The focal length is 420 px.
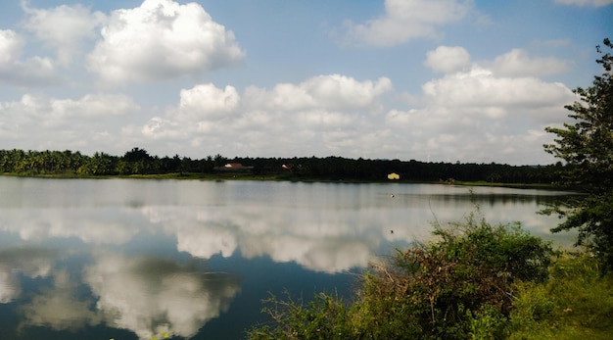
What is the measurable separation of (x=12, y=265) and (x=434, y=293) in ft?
92.8

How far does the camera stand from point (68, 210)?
59500mm

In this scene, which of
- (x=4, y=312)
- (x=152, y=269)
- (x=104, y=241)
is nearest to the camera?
(x=4, y=312)

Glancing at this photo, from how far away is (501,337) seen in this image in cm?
1261

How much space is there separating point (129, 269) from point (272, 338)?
17.6 meters

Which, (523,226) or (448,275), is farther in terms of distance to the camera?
(523,226)

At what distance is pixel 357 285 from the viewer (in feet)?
76.2

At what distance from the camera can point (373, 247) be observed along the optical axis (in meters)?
36.4

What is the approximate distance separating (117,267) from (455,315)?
2300cm

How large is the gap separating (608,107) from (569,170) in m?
3.39

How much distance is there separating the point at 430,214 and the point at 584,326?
172 ft

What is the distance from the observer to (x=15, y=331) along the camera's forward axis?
698 inches

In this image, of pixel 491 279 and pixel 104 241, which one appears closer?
pixel 491 279

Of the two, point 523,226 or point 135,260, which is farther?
point 523,226

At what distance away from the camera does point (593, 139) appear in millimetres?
18891

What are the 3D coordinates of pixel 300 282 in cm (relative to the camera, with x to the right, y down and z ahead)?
(-38, 680, 2542)

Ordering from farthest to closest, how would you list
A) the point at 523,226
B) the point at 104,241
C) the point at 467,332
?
the point at 523,226
the point at 104,241
the point at 467,332

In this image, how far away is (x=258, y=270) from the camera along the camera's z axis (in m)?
28.5

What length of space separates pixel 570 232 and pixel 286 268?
110ft

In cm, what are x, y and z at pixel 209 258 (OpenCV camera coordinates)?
(-746, 675, 3225)

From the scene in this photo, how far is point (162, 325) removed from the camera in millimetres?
18781

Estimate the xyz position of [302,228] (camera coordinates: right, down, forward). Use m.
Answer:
(-0.49, 6.60, 47.31)

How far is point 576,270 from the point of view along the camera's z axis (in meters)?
17.2
